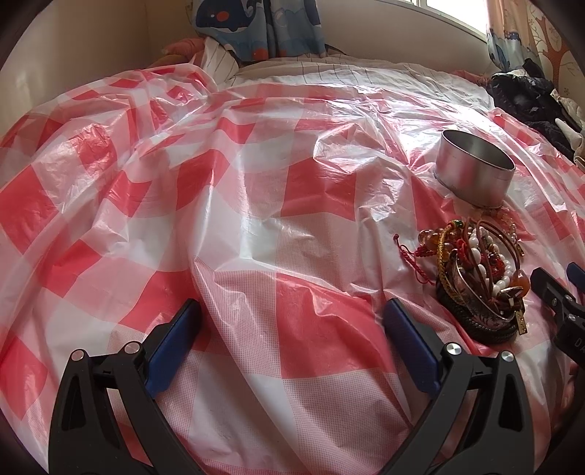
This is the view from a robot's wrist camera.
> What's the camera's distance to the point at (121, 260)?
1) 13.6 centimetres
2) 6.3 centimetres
1)
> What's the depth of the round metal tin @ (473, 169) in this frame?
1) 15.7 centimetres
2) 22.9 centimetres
1)
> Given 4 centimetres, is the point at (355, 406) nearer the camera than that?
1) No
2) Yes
1)
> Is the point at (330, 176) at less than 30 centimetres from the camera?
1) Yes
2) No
1)
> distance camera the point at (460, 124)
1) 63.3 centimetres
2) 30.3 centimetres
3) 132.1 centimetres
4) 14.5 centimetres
2)
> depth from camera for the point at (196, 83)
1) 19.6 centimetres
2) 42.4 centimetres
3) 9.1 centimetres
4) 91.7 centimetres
2)
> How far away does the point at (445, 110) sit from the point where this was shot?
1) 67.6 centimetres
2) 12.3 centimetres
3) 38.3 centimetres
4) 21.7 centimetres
3)
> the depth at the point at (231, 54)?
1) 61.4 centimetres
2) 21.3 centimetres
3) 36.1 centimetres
1)
